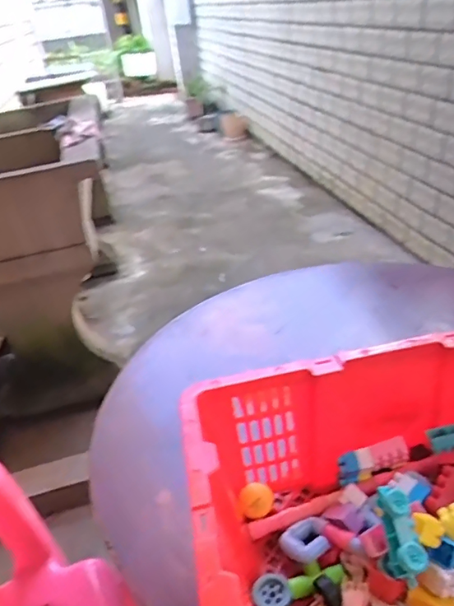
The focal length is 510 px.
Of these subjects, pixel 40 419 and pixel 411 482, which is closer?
pixel 411 482

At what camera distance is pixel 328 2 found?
7.351ft

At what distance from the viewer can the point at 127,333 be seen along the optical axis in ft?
5.96

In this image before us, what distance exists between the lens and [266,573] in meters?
0.51

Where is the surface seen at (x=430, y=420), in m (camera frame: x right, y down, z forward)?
(0.243, 0.140, 0.596)

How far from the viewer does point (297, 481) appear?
0.60m

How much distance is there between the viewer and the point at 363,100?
2203 mm

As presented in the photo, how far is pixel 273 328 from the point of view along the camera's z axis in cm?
87.7

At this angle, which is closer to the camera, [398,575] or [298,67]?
[398,575]

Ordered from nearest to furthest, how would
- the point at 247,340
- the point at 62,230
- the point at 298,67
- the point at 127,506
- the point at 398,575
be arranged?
the point at 398,575, the point at 127,506, the point at 247,340, the point at 62,230, the point at 298,67

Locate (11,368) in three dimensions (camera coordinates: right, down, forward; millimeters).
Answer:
(-627, 193, 1527)

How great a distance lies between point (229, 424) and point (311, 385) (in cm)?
10.0

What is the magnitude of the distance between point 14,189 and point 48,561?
805 mm

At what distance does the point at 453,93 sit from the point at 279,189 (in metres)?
1.14

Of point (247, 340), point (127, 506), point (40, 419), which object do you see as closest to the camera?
point (127, 506)

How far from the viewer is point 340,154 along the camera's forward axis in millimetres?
2356

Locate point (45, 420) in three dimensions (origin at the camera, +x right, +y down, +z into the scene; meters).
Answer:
(-0.513, 0.334, 1.469)

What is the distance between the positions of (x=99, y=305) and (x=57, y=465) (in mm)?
905

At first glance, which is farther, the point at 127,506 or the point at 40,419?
the point at 40,419

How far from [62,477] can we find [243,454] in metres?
0.82

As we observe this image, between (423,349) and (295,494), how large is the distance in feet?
0.74

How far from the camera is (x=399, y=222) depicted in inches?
79.51

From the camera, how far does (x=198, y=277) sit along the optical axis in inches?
86.06
